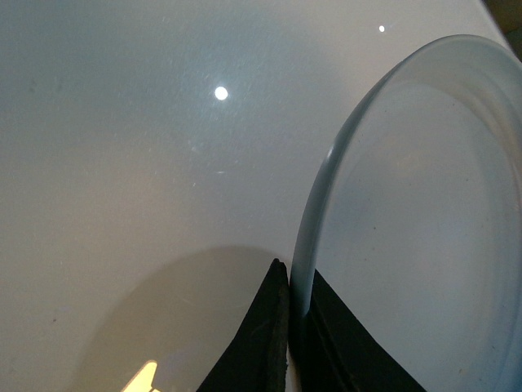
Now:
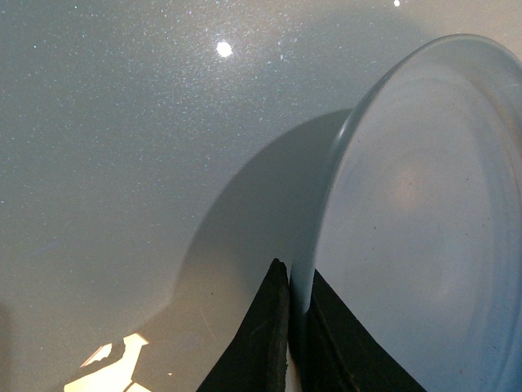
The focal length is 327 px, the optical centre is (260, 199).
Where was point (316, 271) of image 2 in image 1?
on the gripper
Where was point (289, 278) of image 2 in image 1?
on the gripper
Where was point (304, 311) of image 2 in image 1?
on the gripper
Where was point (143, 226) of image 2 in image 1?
[125, 235]
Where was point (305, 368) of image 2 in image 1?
on the gripper
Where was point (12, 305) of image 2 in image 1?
[72, 271]
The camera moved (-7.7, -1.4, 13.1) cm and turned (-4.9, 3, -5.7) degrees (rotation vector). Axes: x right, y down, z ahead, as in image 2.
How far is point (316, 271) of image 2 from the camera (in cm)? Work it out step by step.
Same point in image 1: it moves with the camera, so can't triangulate
Depth by eye ~ 9.0 cm
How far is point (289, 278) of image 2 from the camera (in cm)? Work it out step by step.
Same point in image 1: it moves with the camera, so can't triangulate
Depth by eye ~ 8.7 cm
